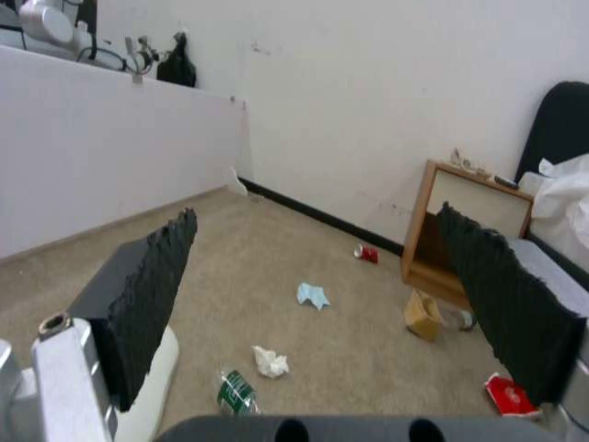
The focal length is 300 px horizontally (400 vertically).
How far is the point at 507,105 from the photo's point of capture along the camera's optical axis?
1419mm

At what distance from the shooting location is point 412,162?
5.211 ft

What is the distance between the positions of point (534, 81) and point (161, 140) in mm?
1683

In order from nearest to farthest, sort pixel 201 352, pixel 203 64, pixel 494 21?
pixel 201 352 < pixel 494 21 < pixel 203 64

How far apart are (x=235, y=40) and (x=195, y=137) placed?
0.662 m

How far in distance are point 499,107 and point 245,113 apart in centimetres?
135.5

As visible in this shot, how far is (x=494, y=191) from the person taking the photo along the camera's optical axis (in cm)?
122.9

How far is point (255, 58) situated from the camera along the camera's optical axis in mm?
1773

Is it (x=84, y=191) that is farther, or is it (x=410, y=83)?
(x=410, y=83)

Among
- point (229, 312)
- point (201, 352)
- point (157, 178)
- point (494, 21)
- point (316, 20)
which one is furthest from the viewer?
point (316, 20)

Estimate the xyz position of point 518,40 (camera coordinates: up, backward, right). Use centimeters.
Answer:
(62.3, -136.5, 103.5)

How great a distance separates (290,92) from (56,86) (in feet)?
3.817

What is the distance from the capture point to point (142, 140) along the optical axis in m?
1.110

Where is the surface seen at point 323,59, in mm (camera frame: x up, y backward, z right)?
(675, -1656, 160)

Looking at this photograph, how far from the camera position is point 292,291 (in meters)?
1.069

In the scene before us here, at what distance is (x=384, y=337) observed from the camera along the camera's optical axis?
3.234 ft

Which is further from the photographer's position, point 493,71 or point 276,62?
point 276,62

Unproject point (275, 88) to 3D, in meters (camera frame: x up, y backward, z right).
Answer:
(0.586, -1.761, -0.114)

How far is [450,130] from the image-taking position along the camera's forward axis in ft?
4.958

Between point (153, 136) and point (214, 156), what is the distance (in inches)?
18.21

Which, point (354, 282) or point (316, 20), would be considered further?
point (316, 20)

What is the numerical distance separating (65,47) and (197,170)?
0.604 metres

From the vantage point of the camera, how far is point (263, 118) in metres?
1.806
